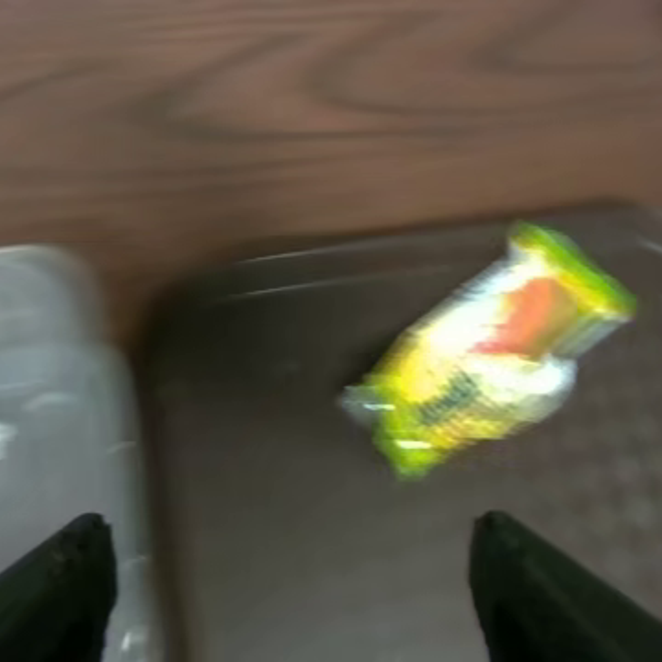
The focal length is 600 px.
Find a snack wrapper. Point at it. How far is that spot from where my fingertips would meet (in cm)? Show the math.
Where the fingertips would meet: at (282, 543), depth ≈ 9.5 cm
Snack wrapper: at (473, 376), depth ≈ 25.9 cm
Ahead = object depth − fingertip depth = 25.9 − 9.5 = 16.4 cm
Right of the fingertips ≈ 8.1 cm
Down from the fingertips ≈ -1.5 cm
Distance = √(ahead² + right² + down²) = √(16.4² + 8.1² + (-1.5)²) = 18.4 cm
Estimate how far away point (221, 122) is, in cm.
31.7
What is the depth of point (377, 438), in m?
0.26
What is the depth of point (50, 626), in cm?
7.2
